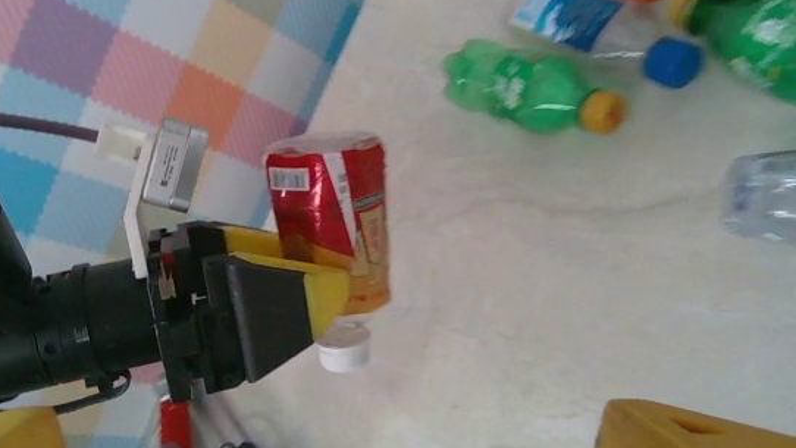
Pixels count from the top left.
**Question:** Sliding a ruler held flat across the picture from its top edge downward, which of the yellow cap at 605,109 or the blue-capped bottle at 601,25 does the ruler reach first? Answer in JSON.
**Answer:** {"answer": "the blue-capped bottle"}

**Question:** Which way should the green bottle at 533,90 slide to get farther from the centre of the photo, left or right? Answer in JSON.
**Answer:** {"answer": "right"}

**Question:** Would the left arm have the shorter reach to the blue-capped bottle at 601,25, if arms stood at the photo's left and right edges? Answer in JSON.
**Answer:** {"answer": "no"}

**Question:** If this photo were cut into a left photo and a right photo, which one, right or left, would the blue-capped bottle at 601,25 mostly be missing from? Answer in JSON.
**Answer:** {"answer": "left"}

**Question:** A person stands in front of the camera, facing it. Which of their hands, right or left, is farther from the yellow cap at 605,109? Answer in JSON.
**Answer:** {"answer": "right"}

